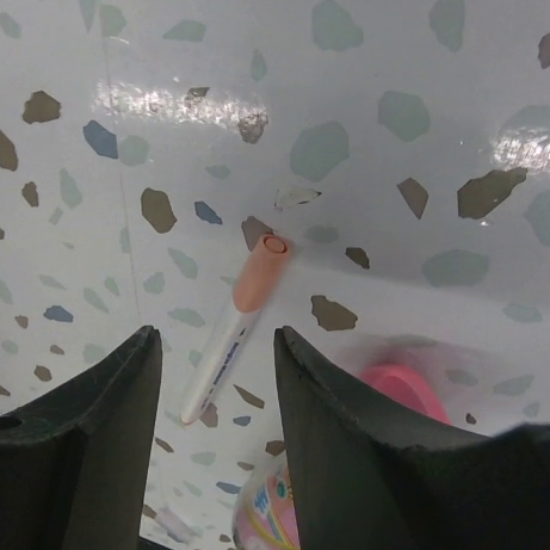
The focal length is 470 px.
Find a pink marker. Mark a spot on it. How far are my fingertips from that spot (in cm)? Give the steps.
Where the fingertips would meet: pixel (216, 332), depth ≈ 14.9 cm
Pink marker: pixel (267, 259), depth ≈ 17.0 cm
Forward = object depth − fingertip depth = 17.0 − 14.9 = 2.1 cm
Right of the fingertips ≈ 1.8 cm
Down from the fingertips ≈ -2.4 cm
Total distance = √(forward² + right² + down²) = √(2.1² + 1.8² + (-2.4)²) = 3.7 cm
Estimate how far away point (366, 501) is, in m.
0.059
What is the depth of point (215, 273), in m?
0.189
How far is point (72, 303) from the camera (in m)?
0.233
